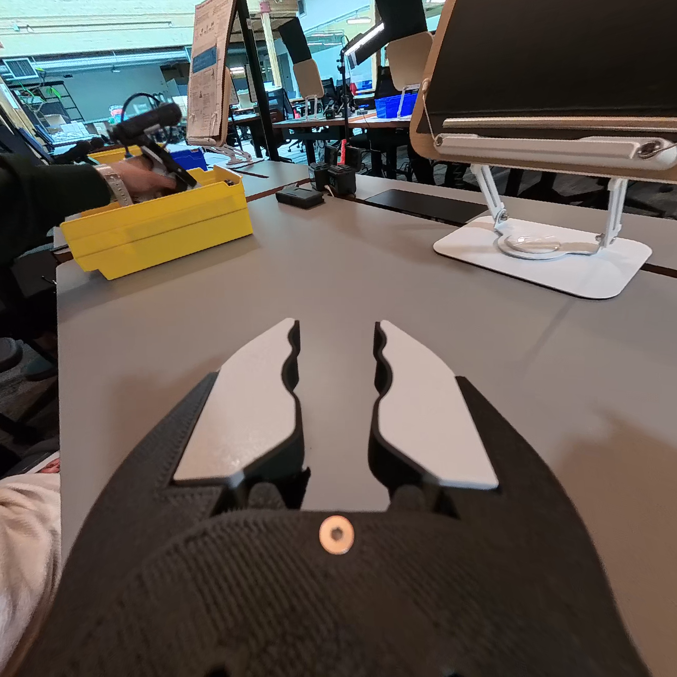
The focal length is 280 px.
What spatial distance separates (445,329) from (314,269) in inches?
8.75

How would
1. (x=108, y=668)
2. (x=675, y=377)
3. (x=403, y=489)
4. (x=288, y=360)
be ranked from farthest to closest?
(x=675, y=377) → (x=288, y=360) → (x=403, y=489) → (x=108, y=668)

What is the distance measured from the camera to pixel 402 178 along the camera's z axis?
3.01 m

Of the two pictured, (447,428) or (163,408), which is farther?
(163,408)

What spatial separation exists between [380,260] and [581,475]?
33.4cm

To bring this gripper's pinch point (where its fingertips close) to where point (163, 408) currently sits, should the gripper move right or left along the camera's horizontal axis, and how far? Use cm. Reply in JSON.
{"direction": "left", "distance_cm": 16.3}

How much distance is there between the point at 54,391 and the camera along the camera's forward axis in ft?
4.10

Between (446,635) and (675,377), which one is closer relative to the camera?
(446,635)

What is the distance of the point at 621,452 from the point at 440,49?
0.43m

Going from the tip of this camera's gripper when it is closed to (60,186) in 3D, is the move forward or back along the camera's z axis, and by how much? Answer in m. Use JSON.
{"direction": "forward", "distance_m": 0.293}

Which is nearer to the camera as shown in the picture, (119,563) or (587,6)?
(119,563)

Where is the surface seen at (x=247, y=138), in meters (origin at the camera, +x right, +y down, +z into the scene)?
(-1.488, -3.273, 4.654)

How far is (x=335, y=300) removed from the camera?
0.36m

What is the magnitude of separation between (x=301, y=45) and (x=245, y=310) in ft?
9.25

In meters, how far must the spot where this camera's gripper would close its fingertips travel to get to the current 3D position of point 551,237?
0.41

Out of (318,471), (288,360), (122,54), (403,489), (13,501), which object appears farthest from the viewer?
(122,54)

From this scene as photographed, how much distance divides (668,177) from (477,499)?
0.31m

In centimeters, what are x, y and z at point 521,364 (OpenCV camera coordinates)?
(16.2, 2.3, 25.2)

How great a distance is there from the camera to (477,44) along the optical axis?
0.29m

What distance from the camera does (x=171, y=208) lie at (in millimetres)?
466

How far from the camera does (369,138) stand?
2.03m

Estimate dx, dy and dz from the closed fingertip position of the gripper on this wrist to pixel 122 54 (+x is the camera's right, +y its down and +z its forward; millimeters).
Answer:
(-3665, -4812, 4668)

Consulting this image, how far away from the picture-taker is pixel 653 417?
202 millimetres

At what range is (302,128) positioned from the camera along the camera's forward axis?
8.741 ft

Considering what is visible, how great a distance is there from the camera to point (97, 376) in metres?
0.31

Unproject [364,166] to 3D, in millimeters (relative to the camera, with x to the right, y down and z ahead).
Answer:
(337, -2260, 3742)

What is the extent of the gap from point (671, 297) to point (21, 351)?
0.73 meters
